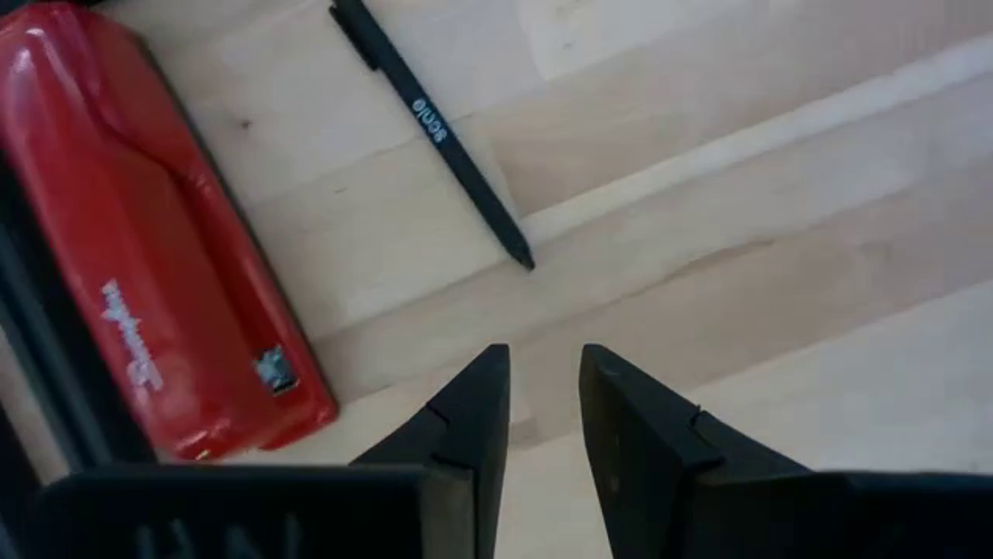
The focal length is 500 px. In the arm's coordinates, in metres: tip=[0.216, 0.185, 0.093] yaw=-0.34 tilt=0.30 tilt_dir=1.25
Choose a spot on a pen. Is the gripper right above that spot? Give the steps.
Pen: at (432, 132)
Where the gripper would land: (527, 317)
Gap right in the picture ≈ -0.039 m
Gap up in the picture ≈ 0.076 m
Picture right, in the arm's axes = (cos(yaw), sin(yaw)) = (cos(-0.34), sin(-0.34)) = (0.943, -0.333)
Picture up, in the arm's axes = (-sin(yaw), cos(yaw)) = (0.333, 0.943)
Move = gap right × picture right + gap up × picture up = -0.039 × (0.943, -0.333) + 0.076 × (0.333, 0.943) = (-0.011, 0.085) m
Target = tip + move = (0.216, 0.185) + (-0.011, 0.085) = (0.205, 0.270) m
Length of the move = √((-0.011)² + 0.085²) = 0.086 m
Lined up (within 0.02 m)? 0.086 ≥ 0.02, so no
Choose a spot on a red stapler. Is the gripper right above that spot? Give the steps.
Red stapler: at (148, 266)
Where the gripper would land: (527, 317)
Gap right in the picture ≈ -0.125 m
Gap up in the picture ≈ 0.023 m
Picture right, in the arm's axes = (cos(yaw), sin(yaw)) = (cos(-0.34), sin(-0.34)) = (0.943, -0.333)
Picture up, in the arm's axes = (-sin(yaw), cos(yaw)) = (0.333, 0.943)
Move = gap right × picture right + gap up × picture up = -0.125 × (0.943, -0.333) + 0.023 × (0.333, 0.943) = (-0.110, 0.063) m
Target = tip + move = (0.216, 0.185) + (-0.110, 0.063) = (0.106, 0.248) m
Length of the move = √((-0.110)² + 0.063²) = 0.127 m
Lined up (within 0.02 m)? 0.127 ≥ 0.02, so no
